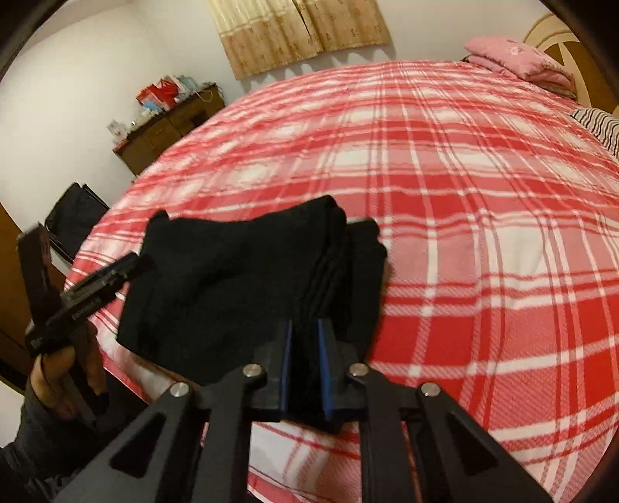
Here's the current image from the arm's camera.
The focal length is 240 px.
The range from the camera to the pants @ (231, 271) is 18.0 cm.
In this photo, of the spot at (265, 205) and the spot at (231, 152), the one closer to the camera is the spot at (265, 205).
Comparing the spot at (123, 134) and the spot at (281, 340), the smaller distance from the camera belongs to the spot at (281, 340).
distance from the spot at (265, 205) to the pants @ (231, 271) is roughly 12.3 cm
The depth of the spot at (142, 350) is 19.1 cm.
Between the spot at (419, 154) and the spot at (166, 111), the more distant from the lens is the spot at (166, 111).
